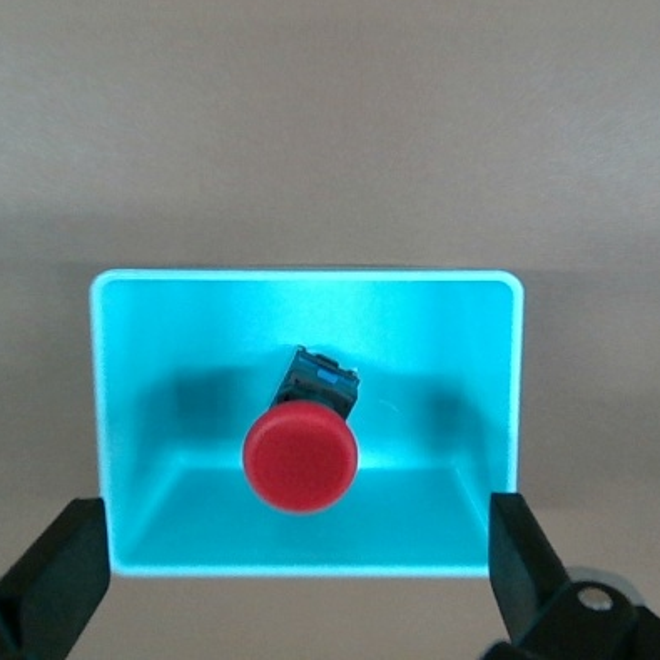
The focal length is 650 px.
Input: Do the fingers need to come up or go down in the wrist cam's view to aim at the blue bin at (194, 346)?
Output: up
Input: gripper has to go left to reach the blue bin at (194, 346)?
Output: yes
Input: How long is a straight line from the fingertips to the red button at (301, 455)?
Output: approx. 47 millimeters
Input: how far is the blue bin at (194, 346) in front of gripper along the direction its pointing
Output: approx. 130 millimeters
